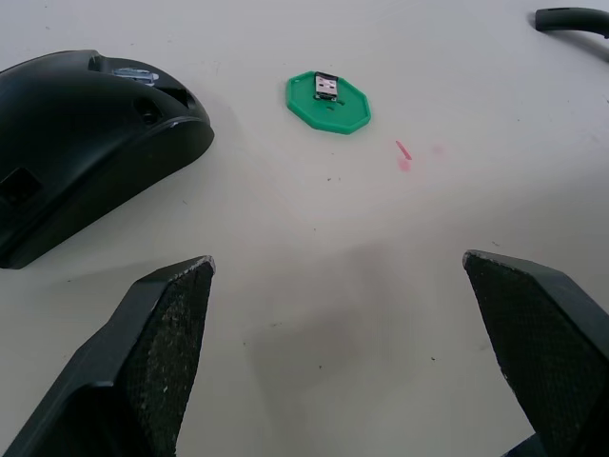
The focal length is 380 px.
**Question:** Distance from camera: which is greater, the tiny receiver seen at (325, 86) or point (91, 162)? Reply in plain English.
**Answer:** It's the tiny receiver seen at (325, 86).

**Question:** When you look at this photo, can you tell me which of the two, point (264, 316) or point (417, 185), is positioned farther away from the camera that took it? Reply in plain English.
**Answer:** It would be point (417, 185).

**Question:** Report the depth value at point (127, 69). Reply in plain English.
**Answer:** That's 5.8 inches.

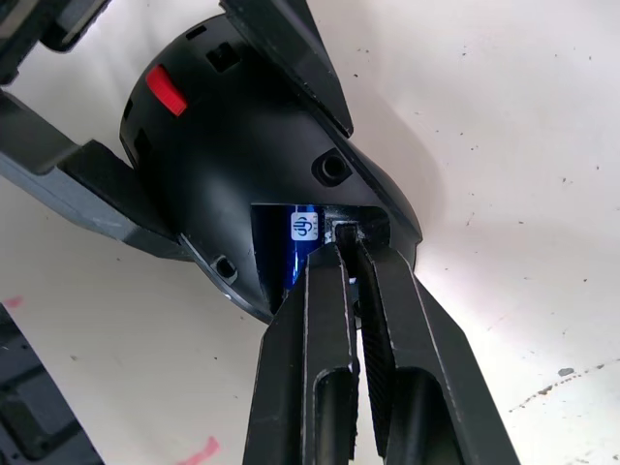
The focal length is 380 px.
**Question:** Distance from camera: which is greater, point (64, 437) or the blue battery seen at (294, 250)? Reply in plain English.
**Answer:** It's point (64, 437).

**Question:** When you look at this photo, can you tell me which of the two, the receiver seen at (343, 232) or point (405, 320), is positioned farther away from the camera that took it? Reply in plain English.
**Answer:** It would be the receiver seen at (343, 232).

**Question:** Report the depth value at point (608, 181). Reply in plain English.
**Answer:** That's 4.2 inches.

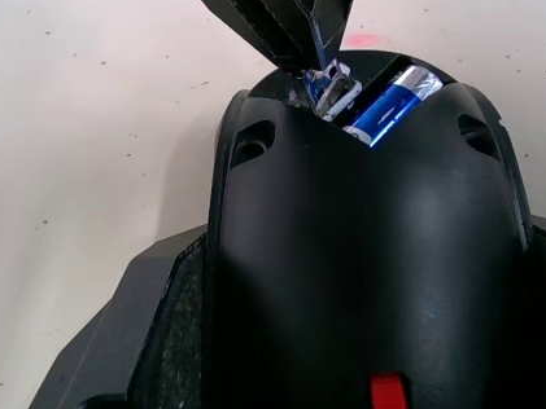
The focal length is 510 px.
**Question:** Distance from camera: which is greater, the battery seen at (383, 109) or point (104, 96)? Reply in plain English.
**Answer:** It's point (104, 96).

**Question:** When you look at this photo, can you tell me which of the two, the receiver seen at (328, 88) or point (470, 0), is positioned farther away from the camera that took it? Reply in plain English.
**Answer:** It would be point (470, 0).

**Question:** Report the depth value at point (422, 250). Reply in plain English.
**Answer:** That's 3.1 inches.

